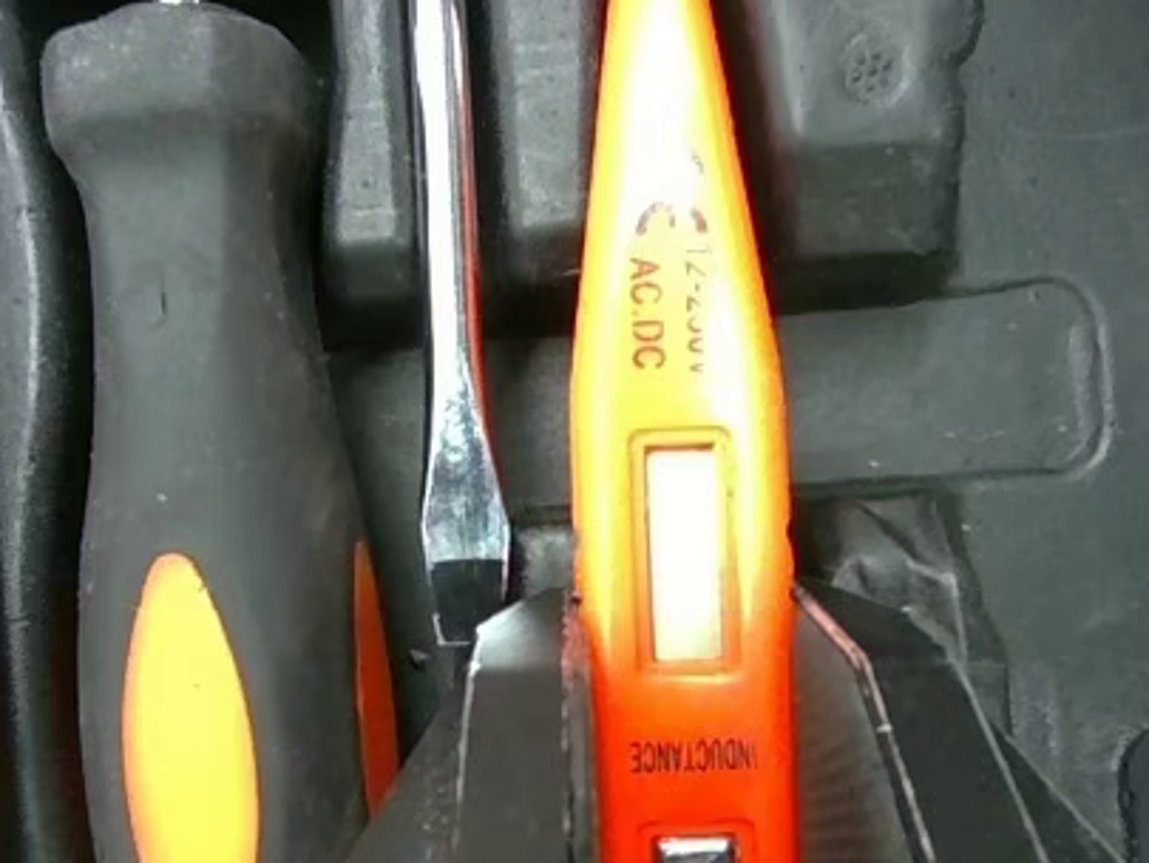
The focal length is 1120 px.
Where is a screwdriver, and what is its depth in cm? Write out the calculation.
Location: (197, 708)
Edge pixels: (89, 502), (351, 476)
Apparent size = sqrt((351 - 89)^2 + (502 - 476)^2) = 263 px
Actual size: about 2.2 cm
Distance = focal length * actual size / apparent size = 1120 * 2.2 / 263 = 9.4 cm
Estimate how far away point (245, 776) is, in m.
0.091
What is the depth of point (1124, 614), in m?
0.113
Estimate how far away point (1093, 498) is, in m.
0.113
